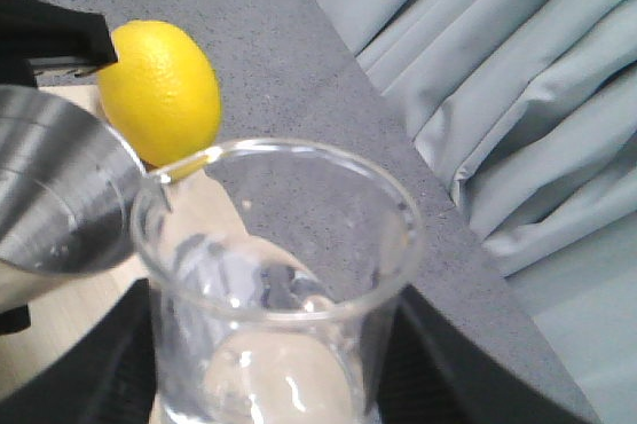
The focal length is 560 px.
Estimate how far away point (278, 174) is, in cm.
12.6
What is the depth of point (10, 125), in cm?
14.1
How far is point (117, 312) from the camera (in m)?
0.096
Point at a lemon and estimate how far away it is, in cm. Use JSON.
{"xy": [159, 93], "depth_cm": 28.4}
